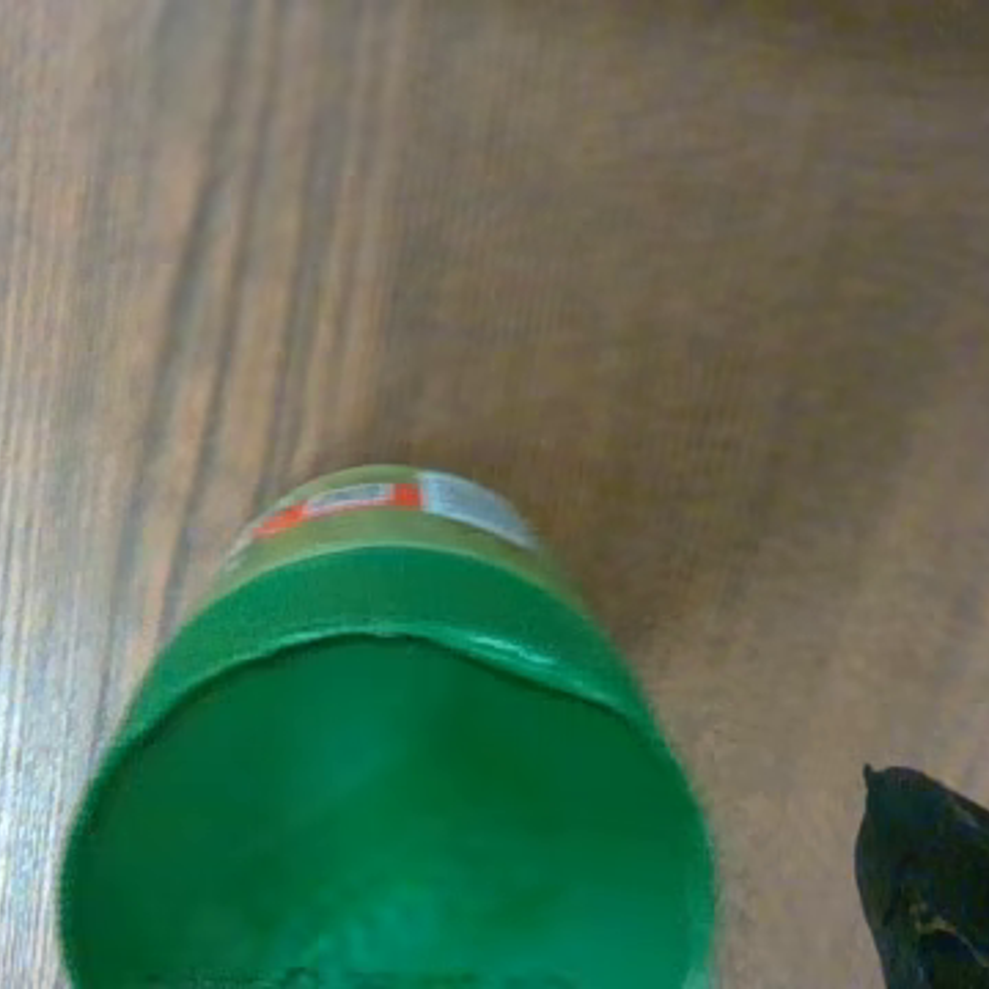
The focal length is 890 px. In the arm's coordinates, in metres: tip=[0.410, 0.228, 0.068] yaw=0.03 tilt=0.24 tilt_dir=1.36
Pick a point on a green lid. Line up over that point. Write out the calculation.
Green lid: pixel (391, 798)
Spot straight below the gripper: (397, 818)
Error right in the image: about -0.002 m
Error up in the image: about 0.012 m
Image right, in the arm's axes = (cos(yaw), sin(yaw)) = (cos(0.03), sin(0.03)) = (1.000, 0.030)
Image up, in the arm's axes = (-sin(yaw), cos(yaw)) = (-0.030, 1.000)
Move = error right * image right + error up * image up = -0.002 * (1.000, 0.030) + 0.012 * (-0.030, 1.000) = (-0.002, 0.012) m
Target = tip + move = (0.410, 0.228) + (-0.002, 0.012) = (0.408, 0.240) m
Distance to move = sqrt((-0.002)^2 + 0.012^2) = 0.012 m
Lined up already (within 0.02 m)? 0.012 < 0.02, so yes
